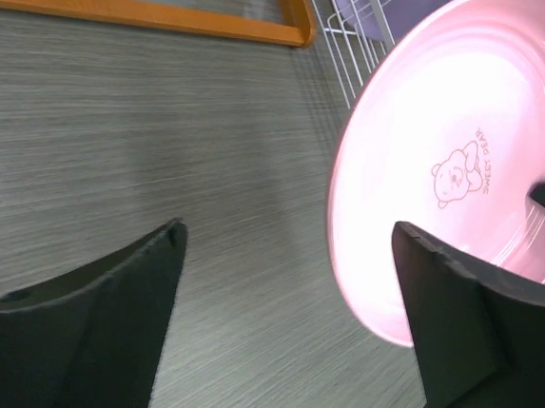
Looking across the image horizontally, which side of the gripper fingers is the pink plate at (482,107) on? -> right
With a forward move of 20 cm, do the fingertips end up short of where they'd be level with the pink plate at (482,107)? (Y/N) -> N
